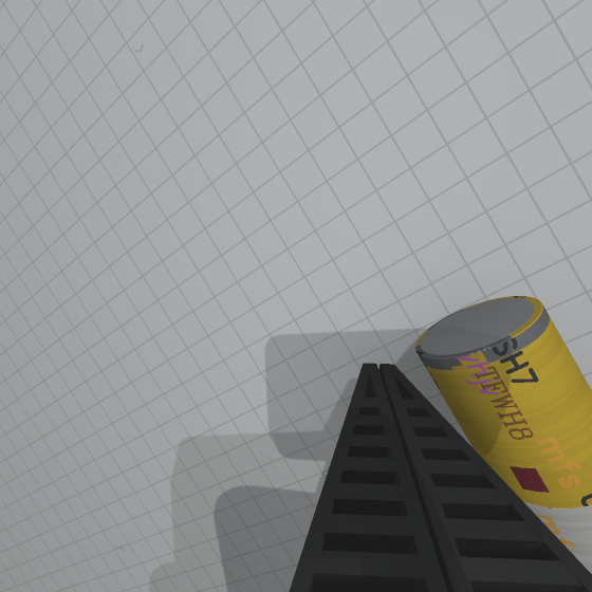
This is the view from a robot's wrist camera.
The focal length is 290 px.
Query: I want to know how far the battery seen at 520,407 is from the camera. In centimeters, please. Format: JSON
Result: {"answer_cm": 6.7}
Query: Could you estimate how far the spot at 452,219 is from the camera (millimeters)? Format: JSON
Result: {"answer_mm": 93}
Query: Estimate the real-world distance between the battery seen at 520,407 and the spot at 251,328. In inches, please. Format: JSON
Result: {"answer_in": 3.4}
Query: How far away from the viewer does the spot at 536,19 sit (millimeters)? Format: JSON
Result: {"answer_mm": 80}
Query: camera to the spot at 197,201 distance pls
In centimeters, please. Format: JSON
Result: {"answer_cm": 11.2}
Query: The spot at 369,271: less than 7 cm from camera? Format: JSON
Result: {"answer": false}
